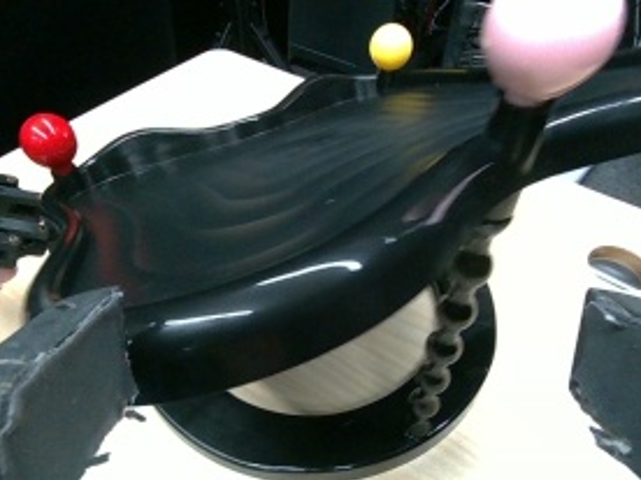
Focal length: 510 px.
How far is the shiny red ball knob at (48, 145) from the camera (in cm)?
30.2
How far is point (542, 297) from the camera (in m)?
0.388
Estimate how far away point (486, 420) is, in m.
0.323
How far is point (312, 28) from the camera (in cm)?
170.0
